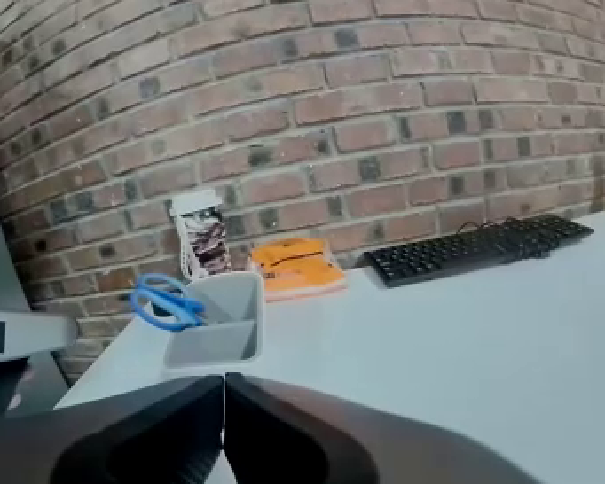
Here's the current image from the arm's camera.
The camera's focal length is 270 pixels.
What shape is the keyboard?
A long, thin rectangle

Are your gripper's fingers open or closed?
My gripper's fingers look closed, with their tips together.

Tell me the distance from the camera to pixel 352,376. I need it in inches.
9.9in

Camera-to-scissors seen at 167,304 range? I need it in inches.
9.5in

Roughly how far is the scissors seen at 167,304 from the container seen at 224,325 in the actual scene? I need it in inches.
2.5in

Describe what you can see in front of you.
A white table against a brick wall holds a divided container with blue-handled scissors, a white-lidded bottle-like item, an orange packet and a black keyboard with its cable on top.

